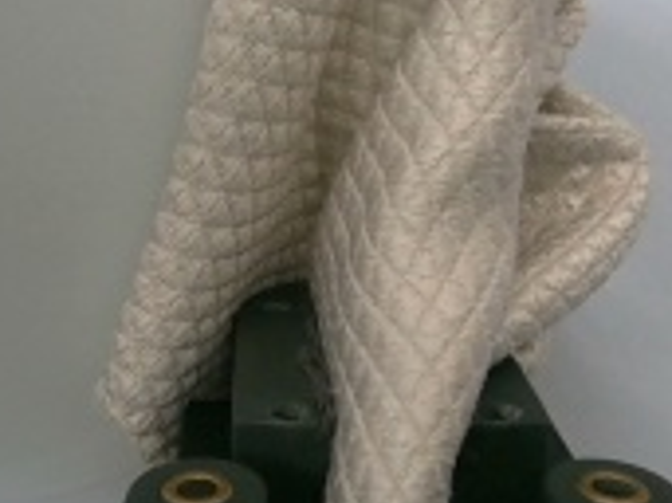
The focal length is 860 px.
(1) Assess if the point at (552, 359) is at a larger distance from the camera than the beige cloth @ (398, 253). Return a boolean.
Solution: true
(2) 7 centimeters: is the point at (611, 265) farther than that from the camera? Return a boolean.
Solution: true
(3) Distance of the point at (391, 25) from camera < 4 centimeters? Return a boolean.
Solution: false
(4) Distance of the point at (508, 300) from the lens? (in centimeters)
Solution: 8.6 centimeters
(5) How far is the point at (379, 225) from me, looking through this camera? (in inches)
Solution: 3.3 inches
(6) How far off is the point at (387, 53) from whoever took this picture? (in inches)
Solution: 3.4 inches
